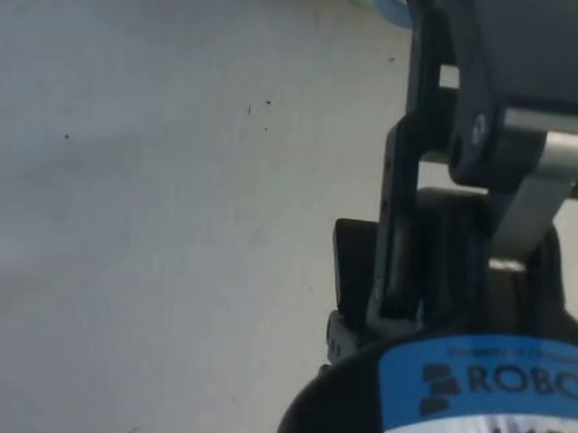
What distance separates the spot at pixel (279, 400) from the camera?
0.596 m
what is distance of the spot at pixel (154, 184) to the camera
0.542 m
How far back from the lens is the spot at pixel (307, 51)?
0.522 m
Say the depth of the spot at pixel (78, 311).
0.566 m
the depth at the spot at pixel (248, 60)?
0.522 m
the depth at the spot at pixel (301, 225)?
0.557 m
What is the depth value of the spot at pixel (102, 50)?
0.514 m
